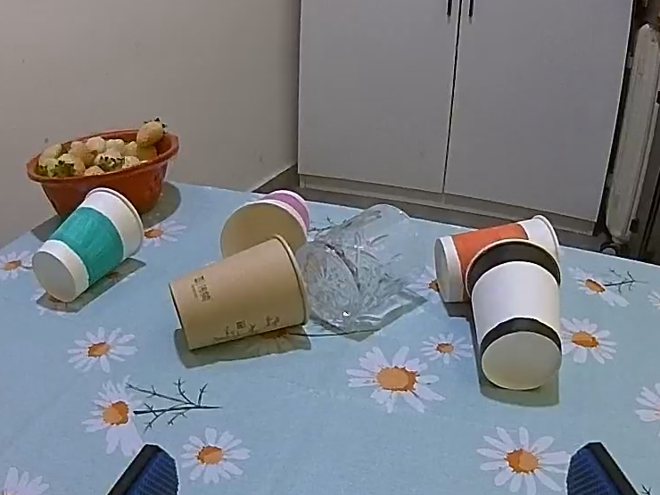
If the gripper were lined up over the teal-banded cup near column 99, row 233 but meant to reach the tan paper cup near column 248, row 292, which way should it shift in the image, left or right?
right
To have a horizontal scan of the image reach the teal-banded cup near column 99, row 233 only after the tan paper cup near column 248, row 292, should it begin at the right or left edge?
right
